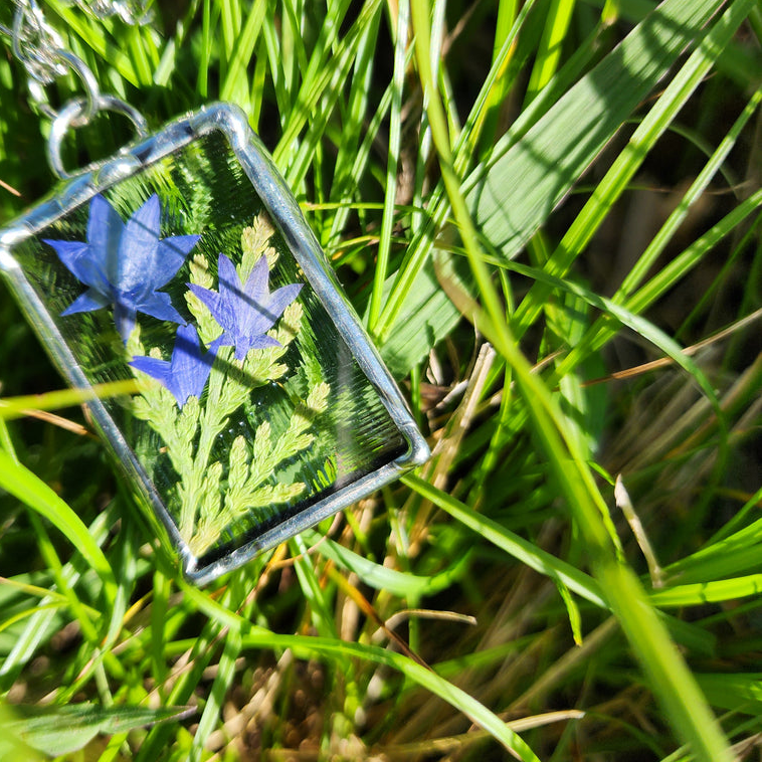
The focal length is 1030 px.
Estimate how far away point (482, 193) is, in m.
0.092
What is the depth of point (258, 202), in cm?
8.8
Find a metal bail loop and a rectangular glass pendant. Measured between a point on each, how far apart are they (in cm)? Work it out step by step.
Metal bail loop: pixel (82, 119), depth: about 9.5 cm
Rectangular glass pendant: pixel (210, 342), depth: about 9.1 cm
Offset in the image plane: about 2.4 cm
Depth offset = 9.5 - 9.1 = 0.4 cm
Distance = sqrt(offset in the image plane^2 + depth offset^2) = sqrt(2.4^2 + 0.4^2) = 2.4 cm
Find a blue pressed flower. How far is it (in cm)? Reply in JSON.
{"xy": [126, 263], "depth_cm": 8.9}
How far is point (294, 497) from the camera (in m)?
0.094
